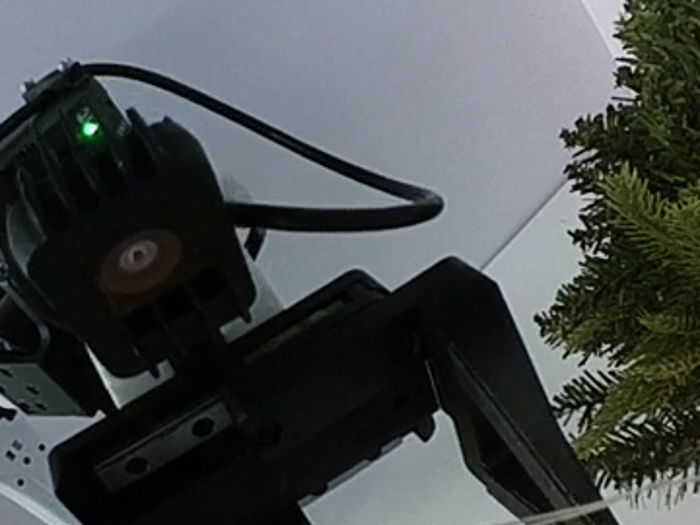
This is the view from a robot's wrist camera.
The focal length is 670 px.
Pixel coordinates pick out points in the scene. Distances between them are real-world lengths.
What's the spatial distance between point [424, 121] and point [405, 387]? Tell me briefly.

Just about 61.8 cm.

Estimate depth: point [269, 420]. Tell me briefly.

About 16.0 cm from the camera.

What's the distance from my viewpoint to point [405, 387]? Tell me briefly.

It's roughly 17.8 cm from the lens.

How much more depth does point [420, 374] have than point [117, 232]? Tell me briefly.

7.1 cm farther.

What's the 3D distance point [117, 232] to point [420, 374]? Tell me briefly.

Best guess: 9.8 cm.

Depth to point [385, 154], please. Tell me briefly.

Depth: 75.3 cm.

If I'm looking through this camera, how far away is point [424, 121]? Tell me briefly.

76.0 cm, roughly.

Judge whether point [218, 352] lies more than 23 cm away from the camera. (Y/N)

N

